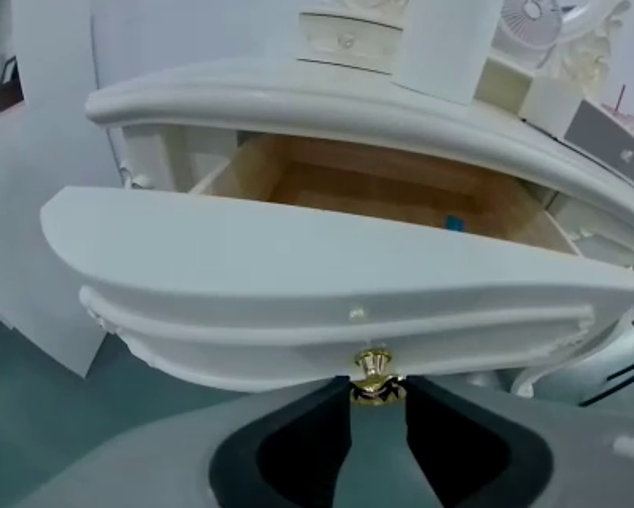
* **farther target (point column 477, row 113, point column 512, row 222):** point column 512, row 222
* **range to point column 226, row 179 (centimeters):** 19
* **d(point column 348, row 48, point column 542, row 80) (centimeters):** 32
* **point column 486, row 147 depth (from camera) (centimeters):** 14
* **point column 486, row 147 to point column 226, row 179 straight line (centimeters):** 20
* **point column 542, row 80 camera distance (centimeters):** 22
* **depth at point column 408, row 118 (centimeters):** 14
